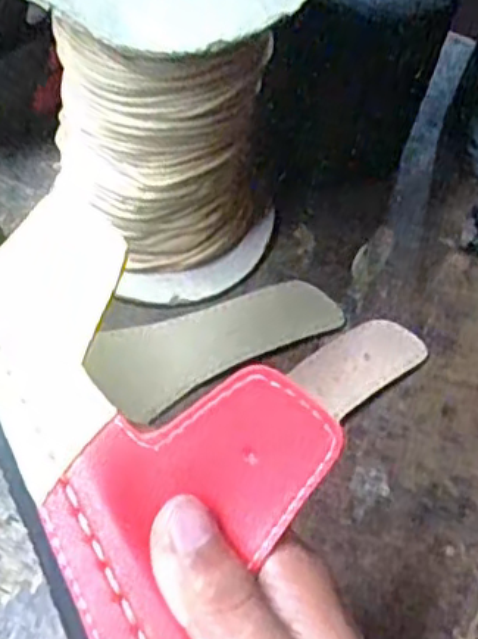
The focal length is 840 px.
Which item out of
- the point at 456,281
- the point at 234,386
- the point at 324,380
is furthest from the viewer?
the point at 456,281

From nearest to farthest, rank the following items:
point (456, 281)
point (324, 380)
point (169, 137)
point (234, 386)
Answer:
point (234, 386) < point (169, 137) < point (324, 380) < point (456, 281)

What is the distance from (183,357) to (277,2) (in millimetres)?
148

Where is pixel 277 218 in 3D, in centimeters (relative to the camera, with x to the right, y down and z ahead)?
(1.7, -4.6, 38.7)

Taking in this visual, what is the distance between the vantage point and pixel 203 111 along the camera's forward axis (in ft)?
0.964

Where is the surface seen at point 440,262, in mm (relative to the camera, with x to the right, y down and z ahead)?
(92, -26, 393)

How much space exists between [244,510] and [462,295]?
194 millimetres

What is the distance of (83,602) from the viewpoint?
0.221m

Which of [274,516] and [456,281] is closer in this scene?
[274,516]

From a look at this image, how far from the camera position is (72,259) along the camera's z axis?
23.5cm

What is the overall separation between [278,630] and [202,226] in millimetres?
184

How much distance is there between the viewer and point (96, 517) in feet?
0.739

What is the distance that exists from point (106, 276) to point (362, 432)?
0.153 meters

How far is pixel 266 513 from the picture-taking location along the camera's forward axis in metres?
0.229

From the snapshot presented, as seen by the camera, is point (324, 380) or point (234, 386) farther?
point (324, 380)

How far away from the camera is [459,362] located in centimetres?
36.5

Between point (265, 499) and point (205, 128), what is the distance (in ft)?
0.460

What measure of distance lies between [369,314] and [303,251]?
4.4 cm

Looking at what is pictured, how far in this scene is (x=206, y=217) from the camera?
0.352 metres

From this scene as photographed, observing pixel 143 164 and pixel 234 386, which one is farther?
pixel 143 164

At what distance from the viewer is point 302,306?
37.0 cm

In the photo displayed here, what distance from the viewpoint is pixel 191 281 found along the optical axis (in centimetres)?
37.0

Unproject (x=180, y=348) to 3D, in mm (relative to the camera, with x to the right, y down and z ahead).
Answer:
(-25, 12, 353)
